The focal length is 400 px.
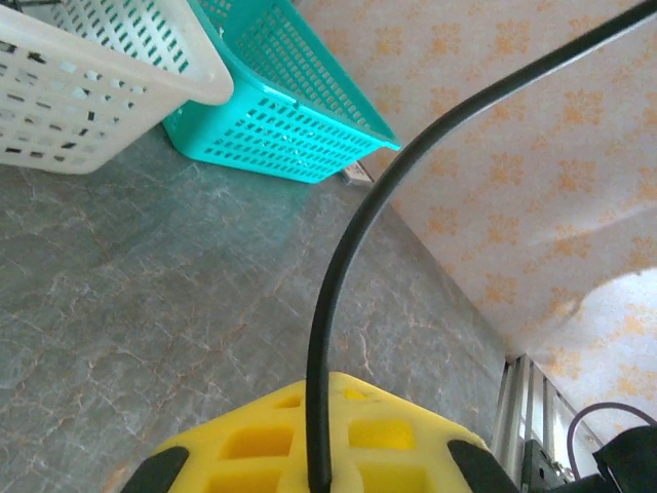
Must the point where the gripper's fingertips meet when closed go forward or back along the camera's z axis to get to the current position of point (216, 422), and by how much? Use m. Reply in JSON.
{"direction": "back", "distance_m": 0.023}

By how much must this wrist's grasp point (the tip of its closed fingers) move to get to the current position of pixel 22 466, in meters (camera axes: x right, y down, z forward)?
(-0.113, 0.046, 0.055)

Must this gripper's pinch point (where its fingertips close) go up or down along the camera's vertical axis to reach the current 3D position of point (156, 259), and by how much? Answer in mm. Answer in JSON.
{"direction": "up", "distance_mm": 27}

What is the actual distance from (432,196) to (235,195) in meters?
0.407

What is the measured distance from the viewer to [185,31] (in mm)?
237

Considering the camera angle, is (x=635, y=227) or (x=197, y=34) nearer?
(x=197, y=34)

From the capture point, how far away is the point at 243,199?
0.361 metres

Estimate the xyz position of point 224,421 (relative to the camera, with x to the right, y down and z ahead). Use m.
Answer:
(-0.017, 0.031, 0.070)

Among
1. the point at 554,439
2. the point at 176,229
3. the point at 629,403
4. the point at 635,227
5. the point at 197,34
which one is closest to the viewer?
the point at 197,34

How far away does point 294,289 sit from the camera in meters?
0.330

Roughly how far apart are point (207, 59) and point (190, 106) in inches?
3.06

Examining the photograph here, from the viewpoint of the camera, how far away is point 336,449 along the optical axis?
0.201 ft

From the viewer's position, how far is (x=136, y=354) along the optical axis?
0.670 feet

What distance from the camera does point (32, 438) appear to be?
15.5 centimetres

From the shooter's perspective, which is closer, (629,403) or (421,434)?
(421,434)

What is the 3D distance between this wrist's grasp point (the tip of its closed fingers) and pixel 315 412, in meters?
0.032

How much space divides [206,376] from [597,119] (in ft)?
1.972

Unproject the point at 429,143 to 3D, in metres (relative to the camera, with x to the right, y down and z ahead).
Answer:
(0.020, -0.019, 0.075)

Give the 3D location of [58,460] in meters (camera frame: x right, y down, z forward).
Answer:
(-0.104, 0.083, 0.156)

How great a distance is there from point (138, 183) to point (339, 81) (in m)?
0.294

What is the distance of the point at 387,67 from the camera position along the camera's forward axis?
670 millimetres

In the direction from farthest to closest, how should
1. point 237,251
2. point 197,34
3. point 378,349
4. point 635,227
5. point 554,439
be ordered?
point 635,227
point 554,439
point 378,349
point 237,251
point 197,34

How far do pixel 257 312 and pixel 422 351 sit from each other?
0.205 metres

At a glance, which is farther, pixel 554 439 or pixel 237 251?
pixel 554 439

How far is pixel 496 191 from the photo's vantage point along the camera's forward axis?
2.042 feet

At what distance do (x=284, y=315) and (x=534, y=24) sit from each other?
1.826 ft

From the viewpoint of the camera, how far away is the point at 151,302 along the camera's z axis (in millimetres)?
230
